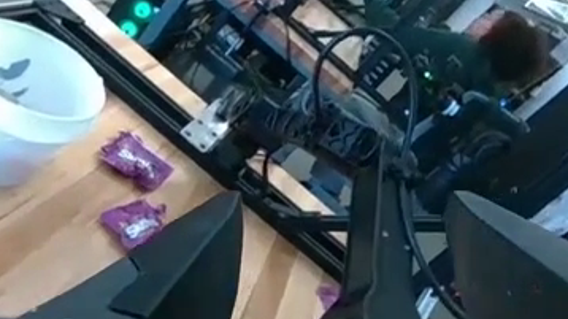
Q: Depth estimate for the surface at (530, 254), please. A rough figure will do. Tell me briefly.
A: Estimated at 8 cm.
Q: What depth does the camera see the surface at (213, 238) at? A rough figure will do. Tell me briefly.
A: Approximately 8 cm.
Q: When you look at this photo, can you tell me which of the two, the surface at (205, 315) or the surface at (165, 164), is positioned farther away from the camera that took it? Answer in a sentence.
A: The surface at (165, 164) is the more distant one.
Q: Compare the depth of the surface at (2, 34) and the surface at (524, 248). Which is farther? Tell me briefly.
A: Farther: the surface at (2, 34)
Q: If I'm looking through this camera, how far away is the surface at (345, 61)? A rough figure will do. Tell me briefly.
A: Around 192 cm.
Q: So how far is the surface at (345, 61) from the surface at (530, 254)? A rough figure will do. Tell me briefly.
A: Roughly 190 cm.
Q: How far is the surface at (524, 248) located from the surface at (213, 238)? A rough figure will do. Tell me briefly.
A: Looks like 5 cm.
